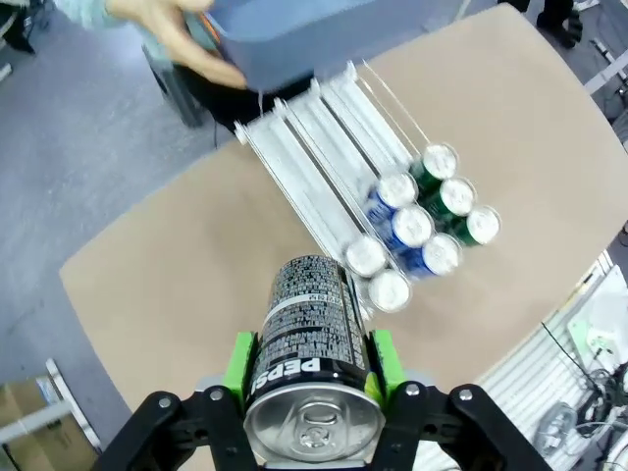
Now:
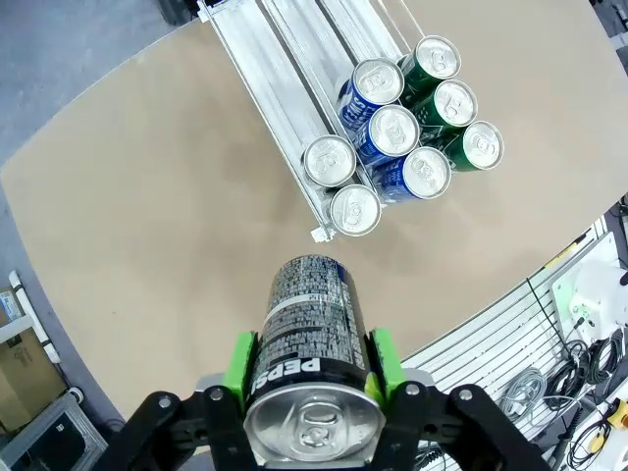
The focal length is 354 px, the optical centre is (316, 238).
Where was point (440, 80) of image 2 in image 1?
[444, 179]
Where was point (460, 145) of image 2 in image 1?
[466, 227]
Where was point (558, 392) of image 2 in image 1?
[589, 419]
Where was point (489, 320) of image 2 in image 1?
[514, 367]
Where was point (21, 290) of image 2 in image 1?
[59, 377]
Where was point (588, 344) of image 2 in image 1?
[610, 371]
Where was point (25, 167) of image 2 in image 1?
[87, 268]
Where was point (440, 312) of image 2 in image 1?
[468, 365]
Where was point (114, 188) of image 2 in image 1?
[177, 288]
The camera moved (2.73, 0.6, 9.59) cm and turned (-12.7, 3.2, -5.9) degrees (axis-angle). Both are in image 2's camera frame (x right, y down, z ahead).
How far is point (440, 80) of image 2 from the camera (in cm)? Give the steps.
Match in image 1: (444, 179)
Lens distortion: too large to triangulate
Estimated depth ≈ 33.0 cm
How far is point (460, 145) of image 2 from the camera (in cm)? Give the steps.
Match in image 1: (466, 227)
Lens distortion: too large to triangulate
Estimated depth ≈ 33.7 cm
